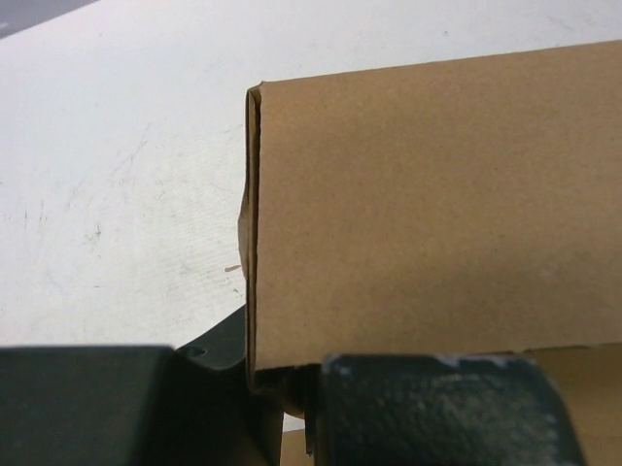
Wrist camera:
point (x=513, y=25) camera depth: 30.9 centimeters
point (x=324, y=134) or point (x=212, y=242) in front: point (x=324, y=134)
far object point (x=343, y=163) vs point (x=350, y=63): point (x=350, y=63)
